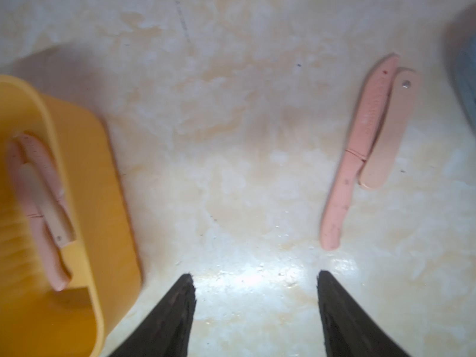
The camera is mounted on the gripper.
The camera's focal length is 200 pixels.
How much higher or lower than the tool line is the paler strip at (389, 129), as seen by the wrist camera?
A: 4.2 cm up
B: 4.2 cm down
A
Please report the left/right offset of the yellow box at (110, 197) from the gripper.
A: 14.8 cm left
B: 14.8 cm right
A
What forward advance puts the fingertips level with the yellow box at (110, 197)?
A: 11.3 cm
B: 3.0 cm
C: 5.9 cm
A
How far is the paler strip at (389, 129) beyond where the jaws currently end, along the gripper axis?
A: 8.2 cm
B: 4.0 cm
C: 11.8 cm
D: 5.8 cm
C
Where is the paler strip at (389, 129) left-right relative to the gripper fingers, and how far?
A: 12.3 cm left
B: 12.3 cm right
B
